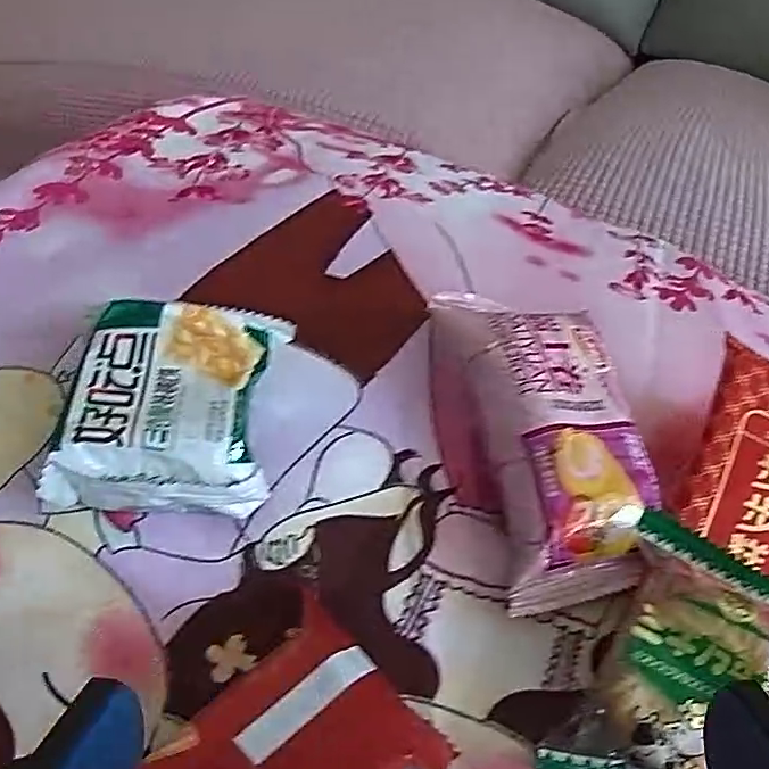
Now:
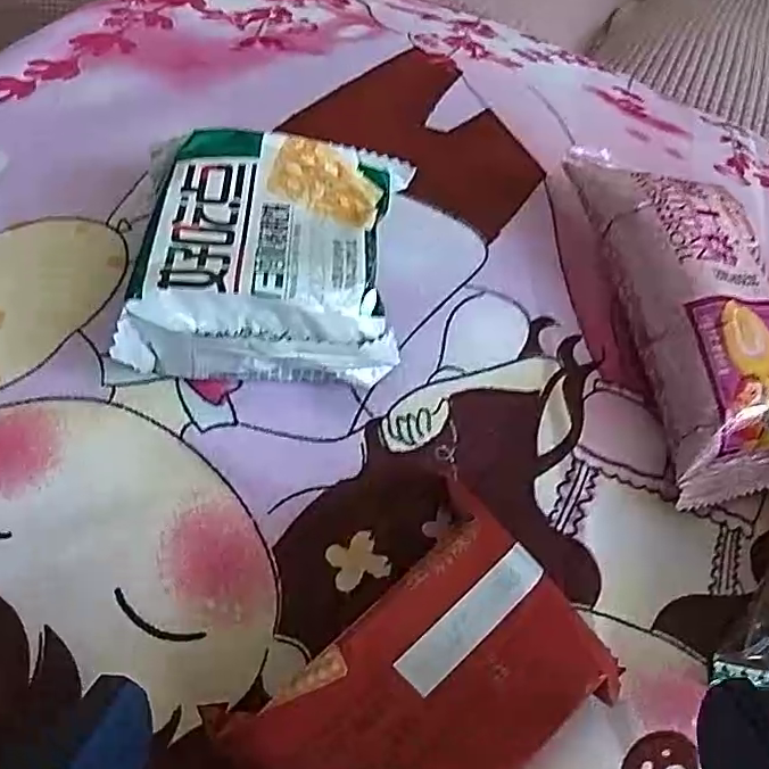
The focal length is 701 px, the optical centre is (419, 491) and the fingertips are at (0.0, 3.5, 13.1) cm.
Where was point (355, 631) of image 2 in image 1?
[207, 711]
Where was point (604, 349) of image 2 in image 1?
[461, 475]
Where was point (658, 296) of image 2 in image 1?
[503, 427]
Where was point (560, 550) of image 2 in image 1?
[401, 652]
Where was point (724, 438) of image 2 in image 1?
[552, 553]
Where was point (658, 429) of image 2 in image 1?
[505, 545]
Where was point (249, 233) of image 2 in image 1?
[146, 395]
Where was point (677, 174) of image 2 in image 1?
[545, 306]
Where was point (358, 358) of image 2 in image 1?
[228, 497]
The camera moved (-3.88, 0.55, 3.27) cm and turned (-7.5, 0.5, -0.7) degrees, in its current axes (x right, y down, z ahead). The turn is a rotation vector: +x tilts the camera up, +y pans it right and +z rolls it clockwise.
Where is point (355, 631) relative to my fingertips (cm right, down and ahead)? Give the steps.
Match in image 1: (207, 711)
Lens distortion: too large to triangulate
Estimated depth: about 12.0 cm
Right of the camera = (x - centre x) * depth / focal length = (355 - 419) * 12.0 / 701 = -1.1 cm
Down from the camera = (y - centre y) * depth / focal length = (631 - 491) * 12.0 / 701 = 2.4 cm
From the fingertips = (right, down, depth) - fingertips = (-1.1, 2.4, 12.0) - (0.0, 3.5, 13.1) = (-1.1, -1.1, -1.1) cm
Between the fingers? maybe
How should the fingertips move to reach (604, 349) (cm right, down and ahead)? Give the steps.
Match in image 1: (461, 475)
Lens distortion: small
Without the rotation = (461, 475) rotated by (7.5, -0.5, 0.7) degrees = (456, 383)
Parallax in x = 456 - 604 = -148 px
Pixels from centre = 456 - 419 = 37 px
Depth = (focal length * move right - pixels from centre * move ahead) / parallax = (701 * (-3.88) - 37 * 3.27) / (-148) = (-2719.88 - 120.99) / (-148) = -2840.87 / (-148) = 19.2 cm
Right of the camera: about 5.3 cm
Down from the camera: about -4.0 cm
From the fingertips = (right, down, depth) - fingertips = (5.3, -4.0, 19.2) - (0.0, 3.5, 13.1) = (5.3, -7.5, 6.1) cm
Between the fingers? no
